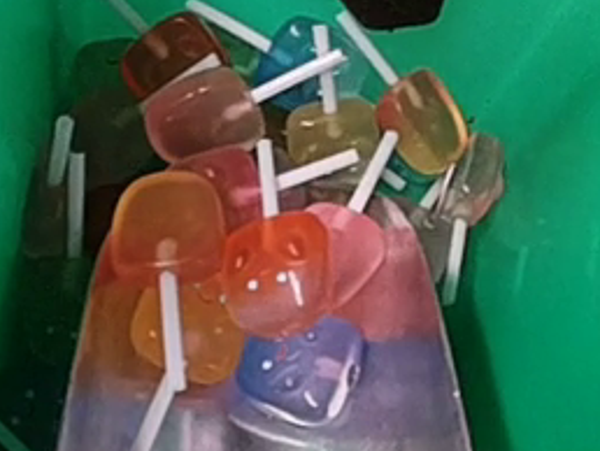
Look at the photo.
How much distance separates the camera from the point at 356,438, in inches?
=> Measured from the camera, the point at 356,438 is 4.3 in away.
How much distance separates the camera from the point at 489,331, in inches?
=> Measured from the camera, the point at 489,331 is 6.3 in away.
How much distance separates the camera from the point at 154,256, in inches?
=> Measured from the camera, the point at 154,256 is 5.1 in away.
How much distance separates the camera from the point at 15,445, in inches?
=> Measured from the camera, the point at 15,445 is 5.3 in away.
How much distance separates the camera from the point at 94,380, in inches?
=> Measured from the camera, the point at 94,380 is 4.3 in away.
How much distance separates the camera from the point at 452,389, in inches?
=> Measured from the camera, the point at 452,389 is 4.5 in away.
